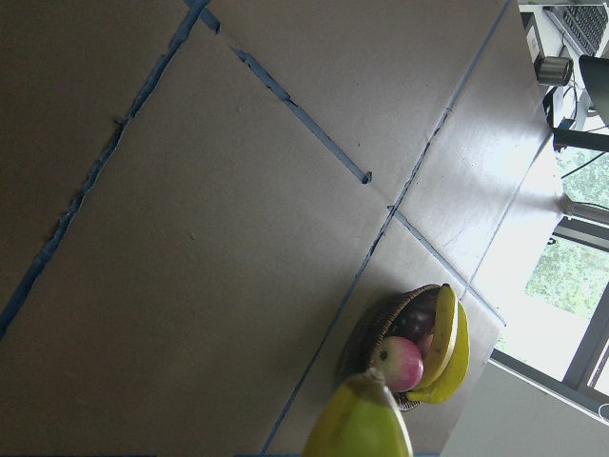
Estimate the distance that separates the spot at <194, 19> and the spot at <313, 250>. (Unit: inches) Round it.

They're about 11 inches apart.

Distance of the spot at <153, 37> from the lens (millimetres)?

The spot at <153, 37> sits about 334 millimetres away.

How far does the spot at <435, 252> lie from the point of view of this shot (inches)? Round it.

About 31 inches.

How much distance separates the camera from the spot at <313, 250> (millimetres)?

Somewhere near 546 millimetres.

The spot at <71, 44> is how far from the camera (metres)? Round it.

About 0.30 metres from the camera.

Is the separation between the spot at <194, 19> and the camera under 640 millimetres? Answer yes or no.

yes

